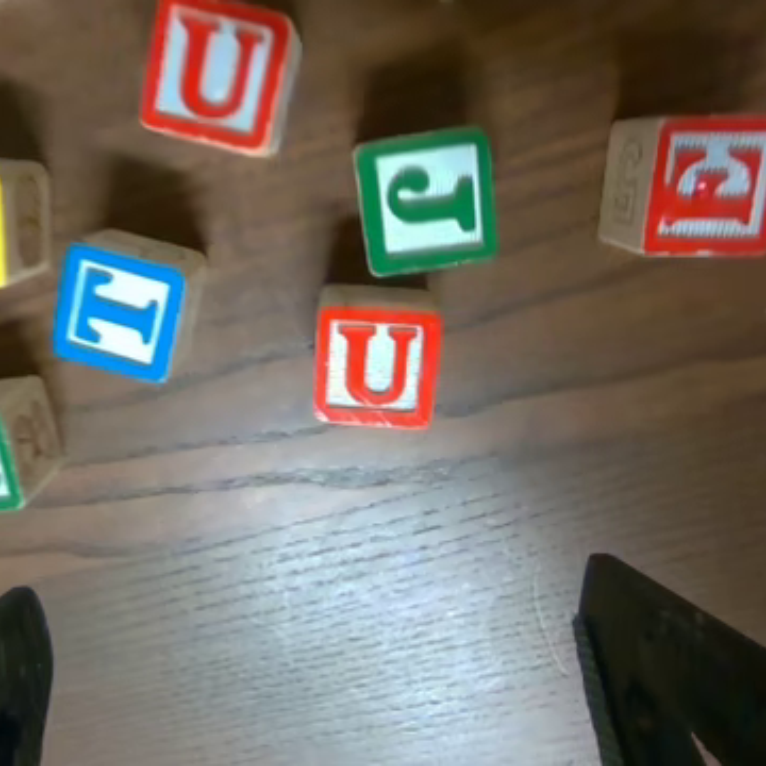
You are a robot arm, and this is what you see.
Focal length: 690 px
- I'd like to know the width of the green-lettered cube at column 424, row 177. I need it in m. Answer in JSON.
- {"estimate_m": 0.030}
